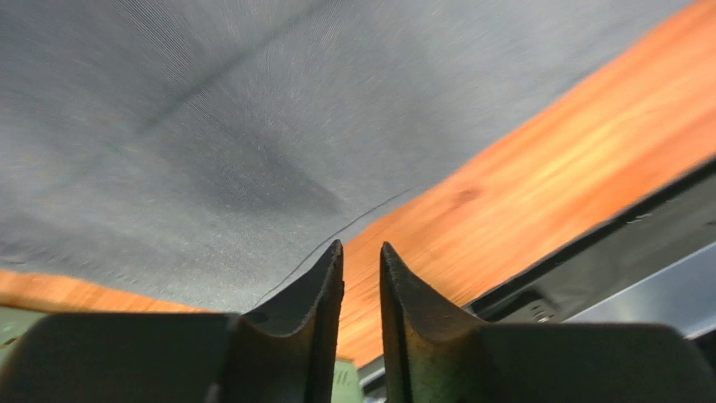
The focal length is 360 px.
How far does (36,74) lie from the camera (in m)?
0.103

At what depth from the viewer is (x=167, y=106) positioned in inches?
4.68

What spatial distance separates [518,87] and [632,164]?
0.116 metres

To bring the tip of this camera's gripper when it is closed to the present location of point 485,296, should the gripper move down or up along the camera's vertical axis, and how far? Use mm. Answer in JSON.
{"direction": "down", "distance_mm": 55}

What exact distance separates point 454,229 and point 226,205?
0.413 ft

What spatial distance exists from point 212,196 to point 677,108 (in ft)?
0.763

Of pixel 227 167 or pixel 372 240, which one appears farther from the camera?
pixel 372 240

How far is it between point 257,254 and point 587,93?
174 mm

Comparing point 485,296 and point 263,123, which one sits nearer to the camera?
point 263,123

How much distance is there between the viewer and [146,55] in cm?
10.7

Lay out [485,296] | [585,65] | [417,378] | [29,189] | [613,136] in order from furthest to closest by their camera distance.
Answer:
[485,296], [613,136], [585,65], [29,189], [417,378]

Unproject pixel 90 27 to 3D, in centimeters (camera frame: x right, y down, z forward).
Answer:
(-7.5, -4.9, 9.8)

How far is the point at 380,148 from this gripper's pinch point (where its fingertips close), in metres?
0.044

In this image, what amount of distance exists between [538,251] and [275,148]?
204 mm

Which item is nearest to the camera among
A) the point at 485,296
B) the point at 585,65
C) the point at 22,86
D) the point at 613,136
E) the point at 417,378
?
the point at 417,378

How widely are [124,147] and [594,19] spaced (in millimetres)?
179

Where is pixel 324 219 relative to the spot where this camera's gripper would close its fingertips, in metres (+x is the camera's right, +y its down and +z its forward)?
(-0.018, -0.012, 0.028)

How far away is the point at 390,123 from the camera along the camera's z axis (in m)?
0.147

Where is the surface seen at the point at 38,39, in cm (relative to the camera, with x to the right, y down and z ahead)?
(-8.8, -4.5, 9.8)

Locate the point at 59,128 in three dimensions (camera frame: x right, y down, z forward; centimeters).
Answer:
(-9.7, -2.4, 11.5)

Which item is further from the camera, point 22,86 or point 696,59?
point 696,59

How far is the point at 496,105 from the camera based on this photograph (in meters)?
0.154

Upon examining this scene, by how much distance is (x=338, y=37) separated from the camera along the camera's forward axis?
0.117 m

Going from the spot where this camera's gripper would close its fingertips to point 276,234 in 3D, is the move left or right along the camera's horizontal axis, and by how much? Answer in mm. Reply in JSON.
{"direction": "left", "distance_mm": 41}

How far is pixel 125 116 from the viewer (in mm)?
118

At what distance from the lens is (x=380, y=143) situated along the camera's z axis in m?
0.153

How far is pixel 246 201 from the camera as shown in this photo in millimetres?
157
